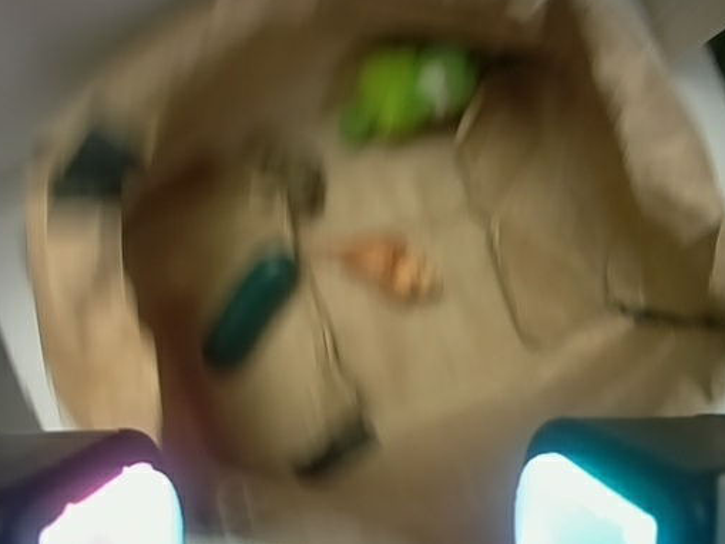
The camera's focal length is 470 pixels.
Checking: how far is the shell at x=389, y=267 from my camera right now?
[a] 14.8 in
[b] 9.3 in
[b] 9.3 in

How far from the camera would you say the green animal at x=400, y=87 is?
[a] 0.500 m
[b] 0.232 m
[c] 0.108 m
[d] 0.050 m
[b] 0.232 m

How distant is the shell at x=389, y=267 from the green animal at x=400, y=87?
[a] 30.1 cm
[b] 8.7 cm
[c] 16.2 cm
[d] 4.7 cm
[b] 8.7 cm

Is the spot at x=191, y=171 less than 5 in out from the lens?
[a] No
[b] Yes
[a] No

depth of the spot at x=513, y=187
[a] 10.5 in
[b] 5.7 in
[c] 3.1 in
[a] 10.5 in

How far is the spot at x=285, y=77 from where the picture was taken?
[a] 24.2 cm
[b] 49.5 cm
[a] 24.2 cm

